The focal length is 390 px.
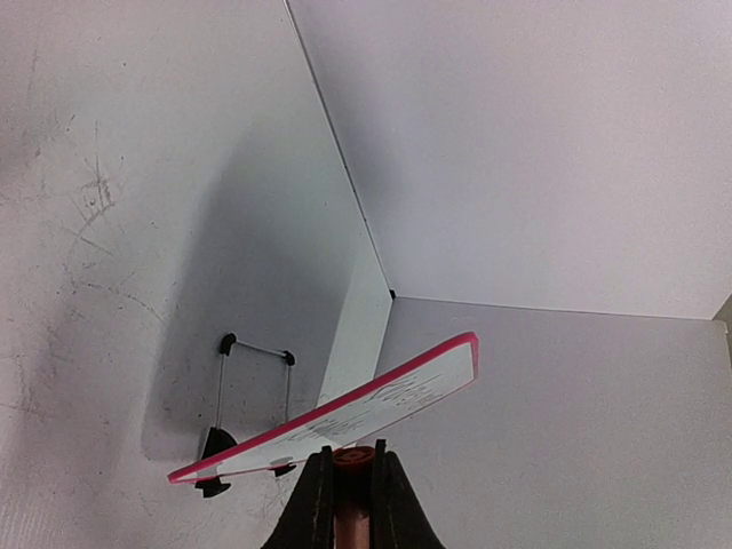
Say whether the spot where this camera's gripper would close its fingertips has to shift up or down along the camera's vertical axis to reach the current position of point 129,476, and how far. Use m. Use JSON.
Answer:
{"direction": "down", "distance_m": 0.126}

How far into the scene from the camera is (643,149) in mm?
496

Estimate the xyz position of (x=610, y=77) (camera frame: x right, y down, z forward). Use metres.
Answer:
(0.361, -0.271, 0.428)

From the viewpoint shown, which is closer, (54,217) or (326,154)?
(54,217)

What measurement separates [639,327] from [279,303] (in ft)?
3.023

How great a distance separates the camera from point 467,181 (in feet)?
2.215

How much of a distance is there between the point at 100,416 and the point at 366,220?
67.0cm

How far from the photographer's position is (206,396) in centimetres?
36.4

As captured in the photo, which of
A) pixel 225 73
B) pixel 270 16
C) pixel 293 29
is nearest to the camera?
pixel 225 73

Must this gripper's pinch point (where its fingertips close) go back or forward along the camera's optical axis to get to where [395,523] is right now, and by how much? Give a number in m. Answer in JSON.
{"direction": "back", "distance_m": 0.033}

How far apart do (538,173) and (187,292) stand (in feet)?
1.894

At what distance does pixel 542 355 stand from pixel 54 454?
96.3cm

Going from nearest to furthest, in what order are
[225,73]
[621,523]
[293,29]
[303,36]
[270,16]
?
[225,73] < [270,16] < [293,29] < [303,36] < [621,523]

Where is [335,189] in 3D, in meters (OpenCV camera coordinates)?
(-0.034, -0.130, 0.638)

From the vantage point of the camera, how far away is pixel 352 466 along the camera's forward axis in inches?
3.49

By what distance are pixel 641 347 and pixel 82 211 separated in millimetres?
1121

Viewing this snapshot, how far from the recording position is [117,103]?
23.9cm

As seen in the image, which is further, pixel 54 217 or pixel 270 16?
pixel 270 16

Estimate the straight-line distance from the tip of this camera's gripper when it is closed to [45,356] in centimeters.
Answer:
23.3

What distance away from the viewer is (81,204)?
8.80 inches

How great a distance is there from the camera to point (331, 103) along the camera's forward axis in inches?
23.87

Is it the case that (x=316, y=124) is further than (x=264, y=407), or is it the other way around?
(x=316, y=124)

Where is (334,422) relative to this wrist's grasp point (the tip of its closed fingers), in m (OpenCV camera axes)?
(-0.017, 0.069, 0.195)

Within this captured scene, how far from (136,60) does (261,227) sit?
240 millimetres

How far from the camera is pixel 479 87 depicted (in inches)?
20.32

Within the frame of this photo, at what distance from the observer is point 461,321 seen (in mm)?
990

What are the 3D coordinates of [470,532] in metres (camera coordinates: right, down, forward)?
(0.246, 0.570, 0.681)
